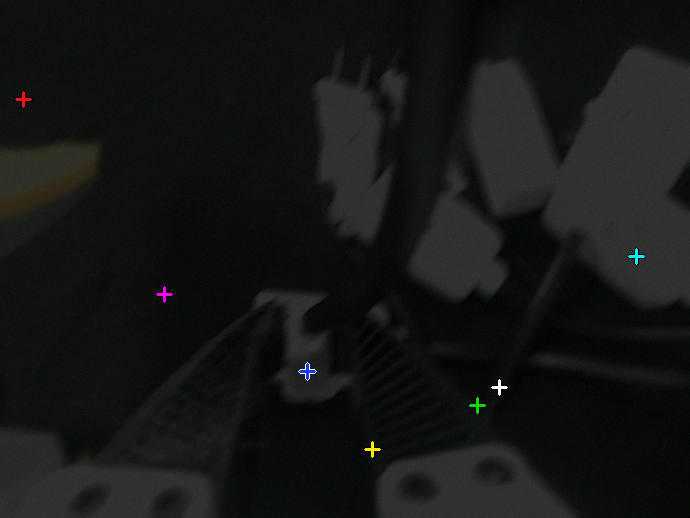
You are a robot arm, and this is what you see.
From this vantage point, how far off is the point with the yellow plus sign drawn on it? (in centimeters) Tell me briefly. Maybe 8.5 cm.
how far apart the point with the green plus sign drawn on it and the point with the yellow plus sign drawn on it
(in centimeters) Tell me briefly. Around 10.6 cm, point to point.
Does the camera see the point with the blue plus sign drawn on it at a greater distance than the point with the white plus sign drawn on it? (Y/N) N
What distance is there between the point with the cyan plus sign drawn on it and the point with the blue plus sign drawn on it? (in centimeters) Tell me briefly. It's about 11.9 cm.
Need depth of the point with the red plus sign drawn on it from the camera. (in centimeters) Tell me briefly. 26.2 cm.
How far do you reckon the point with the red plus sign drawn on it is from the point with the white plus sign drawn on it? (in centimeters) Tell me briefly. About 27.5 cm, straight-line.
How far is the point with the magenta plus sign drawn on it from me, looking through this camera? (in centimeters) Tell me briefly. 21.6 cm.
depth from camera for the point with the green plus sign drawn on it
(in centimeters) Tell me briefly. The depth is 17.9 cm.
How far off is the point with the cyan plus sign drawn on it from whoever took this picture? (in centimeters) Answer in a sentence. The camera is 16.6 cm from the point with the cyan plus sign drawn on it.
